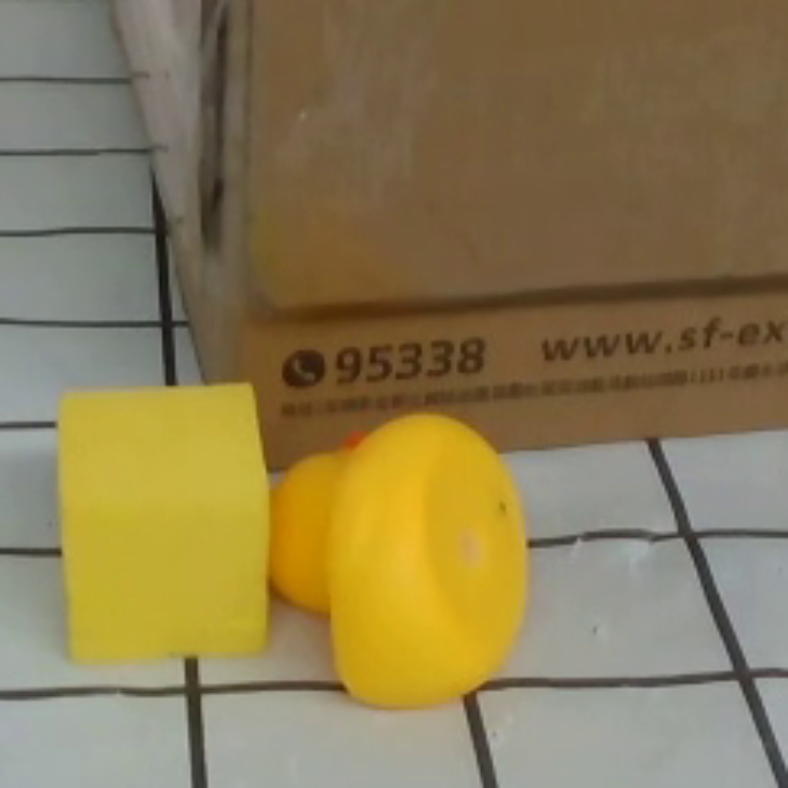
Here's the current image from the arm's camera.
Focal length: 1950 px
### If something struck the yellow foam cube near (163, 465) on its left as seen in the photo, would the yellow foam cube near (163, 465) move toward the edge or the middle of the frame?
the middle

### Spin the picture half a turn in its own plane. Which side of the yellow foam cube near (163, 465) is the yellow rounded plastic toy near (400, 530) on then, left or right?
left

